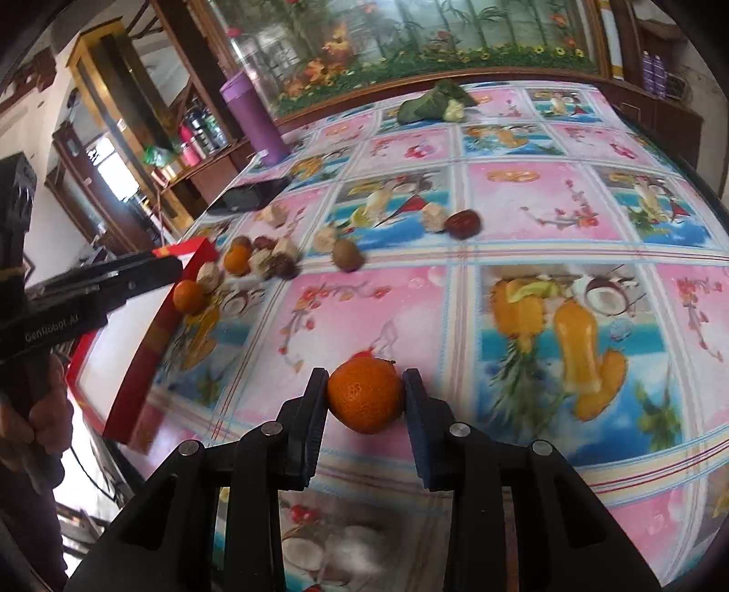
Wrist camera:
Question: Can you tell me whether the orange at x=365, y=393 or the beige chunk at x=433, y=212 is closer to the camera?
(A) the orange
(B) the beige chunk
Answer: A

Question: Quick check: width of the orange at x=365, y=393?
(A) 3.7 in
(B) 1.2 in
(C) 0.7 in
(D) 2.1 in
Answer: B

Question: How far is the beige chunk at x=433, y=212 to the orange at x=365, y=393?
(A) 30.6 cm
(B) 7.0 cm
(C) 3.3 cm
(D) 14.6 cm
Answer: D

